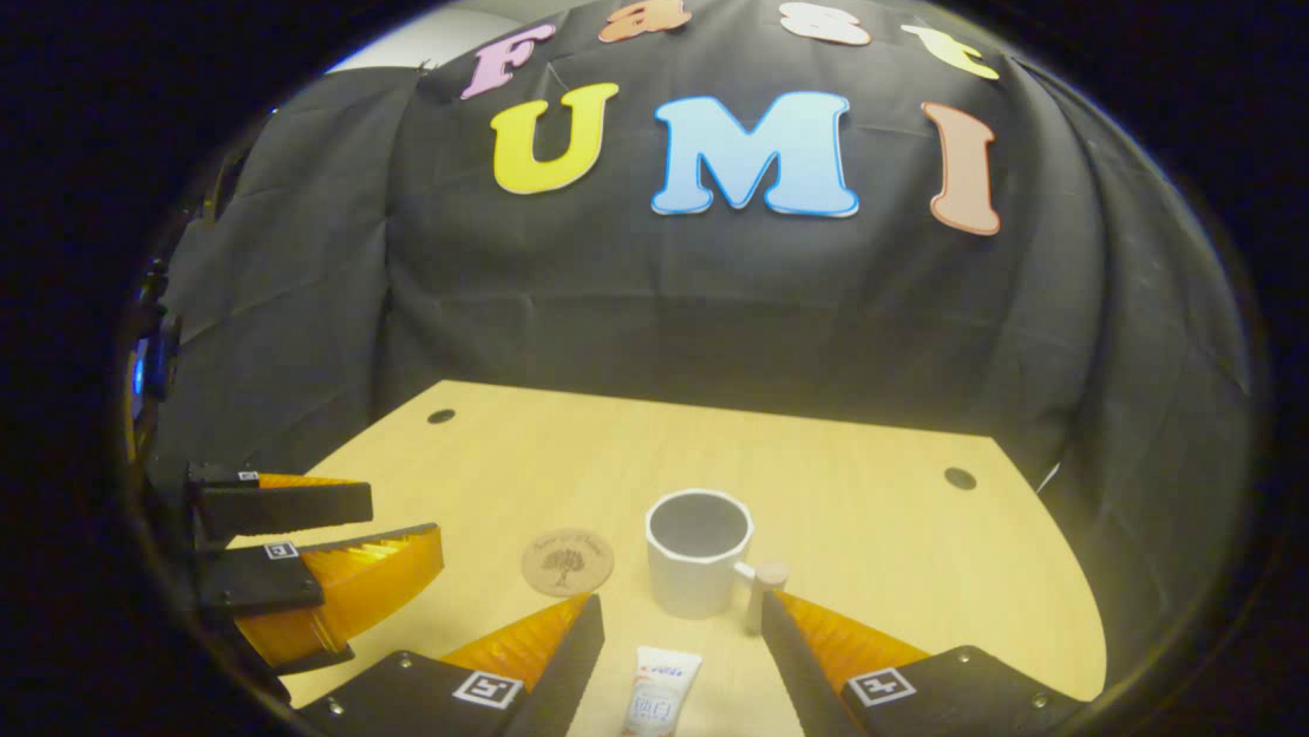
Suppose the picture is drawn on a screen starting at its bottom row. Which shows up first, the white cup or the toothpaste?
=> the toothpaste
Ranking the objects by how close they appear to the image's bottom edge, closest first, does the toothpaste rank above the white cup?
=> yes
